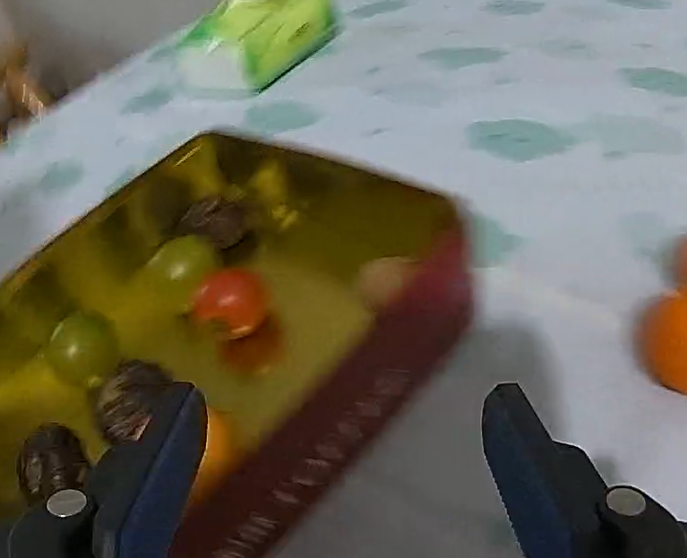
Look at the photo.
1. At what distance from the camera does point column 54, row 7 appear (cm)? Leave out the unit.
177.6
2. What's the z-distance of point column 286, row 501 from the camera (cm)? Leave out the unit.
16.1
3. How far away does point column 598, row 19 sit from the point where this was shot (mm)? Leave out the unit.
409
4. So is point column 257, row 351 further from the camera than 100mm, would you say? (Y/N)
Y
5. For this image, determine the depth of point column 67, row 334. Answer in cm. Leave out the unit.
22.1
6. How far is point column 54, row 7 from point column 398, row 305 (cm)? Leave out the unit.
225.6
